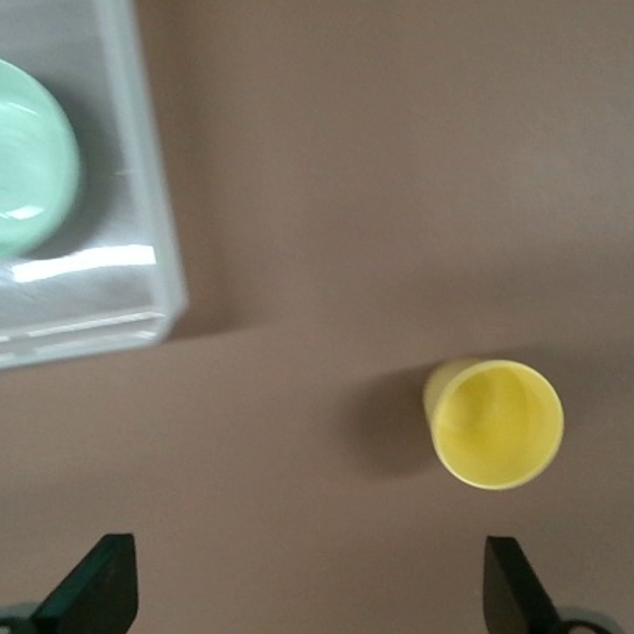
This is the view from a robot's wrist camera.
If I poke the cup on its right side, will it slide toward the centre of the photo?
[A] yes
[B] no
A
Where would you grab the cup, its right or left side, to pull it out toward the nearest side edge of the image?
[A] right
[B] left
A
